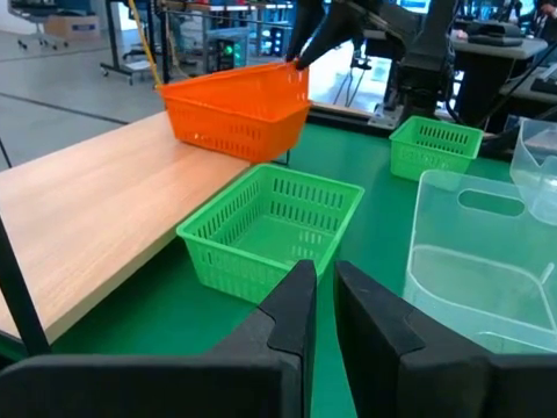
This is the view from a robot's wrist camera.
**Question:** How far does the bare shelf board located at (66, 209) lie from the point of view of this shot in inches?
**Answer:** 11.7 inches

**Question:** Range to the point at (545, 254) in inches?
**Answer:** 13.1 inches

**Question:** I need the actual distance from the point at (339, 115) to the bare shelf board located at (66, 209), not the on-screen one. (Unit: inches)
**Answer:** 21.9 inches

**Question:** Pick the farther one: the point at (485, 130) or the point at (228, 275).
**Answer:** the point at (485, 130)

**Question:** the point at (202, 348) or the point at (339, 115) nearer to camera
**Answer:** the point at (202, 348)

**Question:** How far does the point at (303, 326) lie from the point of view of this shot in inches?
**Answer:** 2.6 inches

